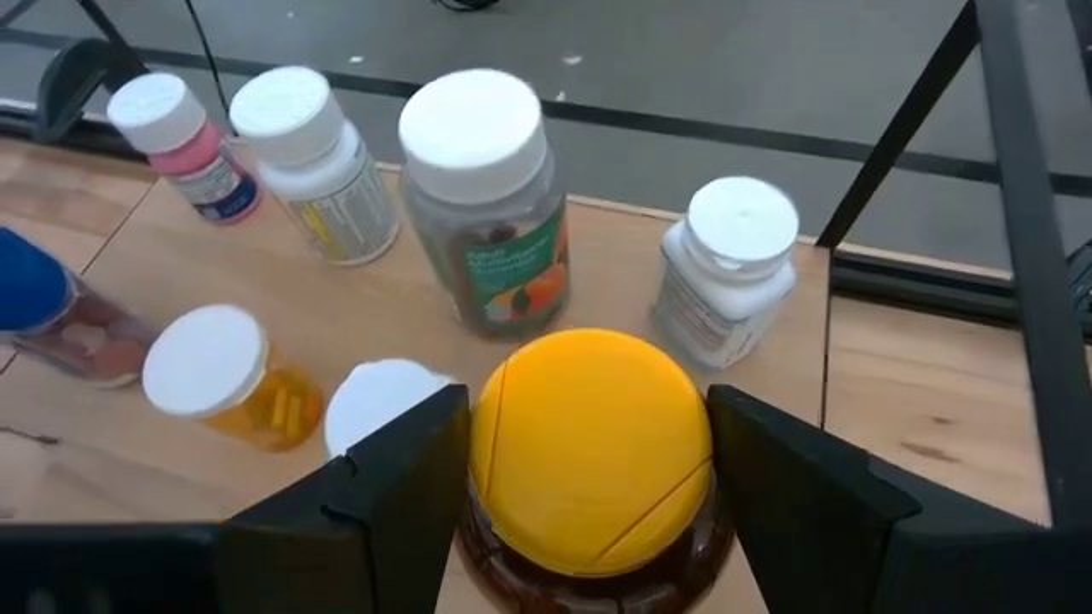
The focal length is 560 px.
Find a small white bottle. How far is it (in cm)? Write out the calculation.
Pixel: (729, 273)
Endpoints: (666, 232), (781, 302)
Apparent size = √((781 - 666)² + (302 - 232)²) = 135 px
Real size ≈ 5.2 cm
Depth = focal length × real size / apparent size = 560 × 5.2 / 135 = 21.6 cm
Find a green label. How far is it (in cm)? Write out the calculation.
Pixel: (517, 270)
Endpoints: (475, 293), (567, 252)
Apparent size = √((567 - 475)² + (293 - 252)²) = 101 px
Real size ≈ 4.3 cm
Depth = focal length × real size / apparent size = 560 × 4.3 / 101 = 23.8 cm
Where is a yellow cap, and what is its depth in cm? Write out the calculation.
Pixel: (589, 432)
Endpoints: (591, 330), (591, 575)
Apparent size = 575 - 330 = 245 px
Real size ≈ 4.2 cm
Depth = focal length × real size / apparent size = 560 × 4.2 / 245 = 9.6 cm
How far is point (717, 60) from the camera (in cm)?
167.2
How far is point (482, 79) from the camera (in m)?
0.200
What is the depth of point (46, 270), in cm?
22.6
